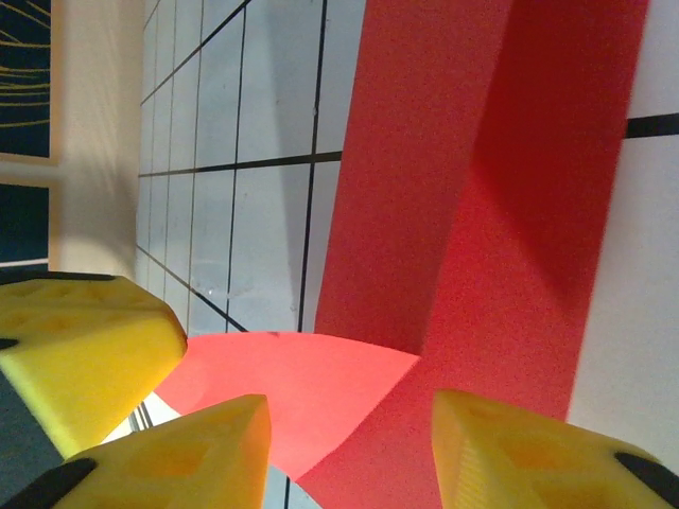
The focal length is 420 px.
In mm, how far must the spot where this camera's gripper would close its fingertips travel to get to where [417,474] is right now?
55

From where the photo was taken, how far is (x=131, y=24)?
2.081ft

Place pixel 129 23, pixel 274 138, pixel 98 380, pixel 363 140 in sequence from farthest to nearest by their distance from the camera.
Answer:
pixel 129 23, pixel 274 138, pixel 363 140, pixel 98 380

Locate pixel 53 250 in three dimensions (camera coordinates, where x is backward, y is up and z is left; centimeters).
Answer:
(-62.0, 1.2, 42.7)

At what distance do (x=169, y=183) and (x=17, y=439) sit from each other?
36.9 centimetres

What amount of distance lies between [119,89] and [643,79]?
0.720 metres

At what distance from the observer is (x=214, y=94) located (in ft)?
1.013

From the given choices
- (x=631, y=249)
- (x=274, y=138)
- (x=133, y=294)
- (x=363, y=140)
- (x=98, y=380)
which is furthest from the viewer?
(x=274, y=138)

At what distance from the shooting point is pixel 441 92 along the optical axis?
0.405 feet

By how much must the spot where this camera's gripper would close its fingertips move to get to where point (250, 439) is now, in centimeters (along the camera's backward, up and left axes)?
(1.5, 0.1, 1.9)

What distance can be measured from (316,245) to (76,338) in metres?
0.102

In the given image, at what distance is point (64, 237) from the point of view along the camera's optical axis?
62.5 cm

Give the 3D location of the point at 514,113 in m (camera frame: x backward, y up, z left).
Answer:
(-0.104, 0.036, -0.044)

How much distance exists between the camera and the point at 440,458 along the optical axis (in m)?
0.085

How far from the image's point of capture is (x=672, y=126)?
0.078 m

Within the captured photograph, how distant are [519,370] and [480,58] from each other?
8.2cm

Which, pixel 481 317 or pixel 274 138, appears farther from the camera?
pixel 274 138

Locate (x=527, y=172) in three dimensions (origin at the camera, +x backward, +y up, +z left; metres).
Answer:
(-0.101, 0.021, -0.046)

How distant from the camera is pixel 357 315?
15.8 cm

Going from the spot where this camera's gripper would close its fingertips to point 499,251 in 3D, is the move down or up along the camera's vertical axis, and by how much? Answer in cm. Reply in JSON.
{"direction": "up", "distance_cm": 3.6}

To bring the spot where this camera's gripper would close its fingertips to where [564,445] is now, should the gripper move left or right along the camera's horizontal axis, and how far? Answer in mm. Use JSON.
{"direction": "right", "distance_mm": 34}

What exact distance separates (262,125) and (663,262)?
20.2cm

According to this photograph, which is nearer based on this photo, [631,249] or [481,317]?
[631,249]

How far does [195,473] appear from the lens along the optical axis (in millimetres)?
61

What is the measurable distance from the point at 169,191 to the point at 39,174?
1.011 ft

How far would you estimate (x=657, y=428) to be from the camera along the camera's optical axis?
0.079 meters

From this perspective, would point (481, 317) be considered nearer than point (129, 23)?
Yes
